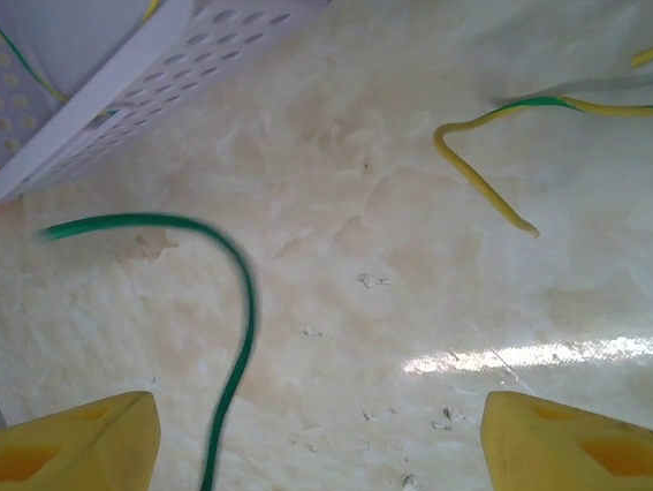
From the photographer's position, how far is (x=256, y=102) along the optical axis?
219 millimetres

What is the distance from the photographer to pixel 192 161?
0.256m

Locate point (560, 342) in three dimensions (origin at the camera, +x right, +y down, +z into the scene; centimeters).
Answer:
(8.9, 3.7, 17.3)

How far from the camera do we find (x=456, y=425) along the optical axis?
0.210 meters

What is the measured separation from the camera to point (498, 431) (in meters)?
0.087

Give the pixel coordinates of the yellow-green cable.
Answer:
(485, 187)

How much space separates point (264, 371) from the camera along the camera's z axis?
0.276 meters

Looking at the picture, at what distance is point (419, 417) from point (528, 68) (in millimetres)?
160

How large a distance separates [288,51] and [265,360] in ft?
0.564

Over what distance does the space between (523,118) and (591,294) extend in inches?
2.64

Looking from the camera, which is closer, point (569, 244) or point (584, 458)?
point (584, 458)

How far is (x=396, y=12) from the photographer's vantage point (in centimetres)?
17.0

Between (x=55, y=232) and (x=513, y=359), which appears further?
(x=55, y=232)

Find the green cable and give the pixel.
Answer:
[248, 342]

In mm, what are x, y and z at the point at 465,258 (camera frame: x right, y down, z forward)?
(56, 5, 184)

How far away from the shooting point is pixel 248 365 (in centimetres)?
28.3

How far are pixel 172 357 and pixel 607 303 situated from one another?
0.915 ft

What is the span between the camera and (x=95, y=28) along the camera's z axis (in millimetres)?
264

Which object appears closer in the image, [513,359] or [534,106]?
[534,106]
